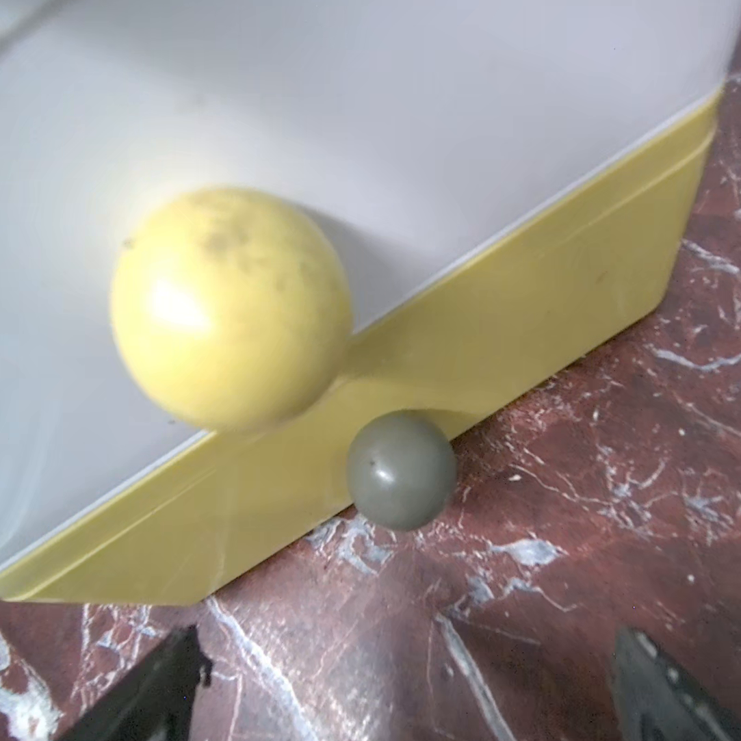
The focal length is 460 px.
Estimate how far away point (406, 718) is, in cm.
13.1
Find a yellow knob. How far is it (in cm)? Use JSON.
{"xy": [230, 307], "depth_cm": 4.7}
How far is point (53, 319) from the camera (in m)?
0.061
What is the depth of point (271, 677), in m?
0.147
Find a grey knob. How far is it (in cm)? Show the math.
Pixel: (401, 471)
Endpoints: (350, 495), (451, 448)
Apparent size = √((451 - 350)² + (495 - 448)²) = 111 px
True size ≈ 2.8 cm
Distance from the camera = focal length · true size / apparent size = 460 · 2.8 / 111 = 11.6 cm
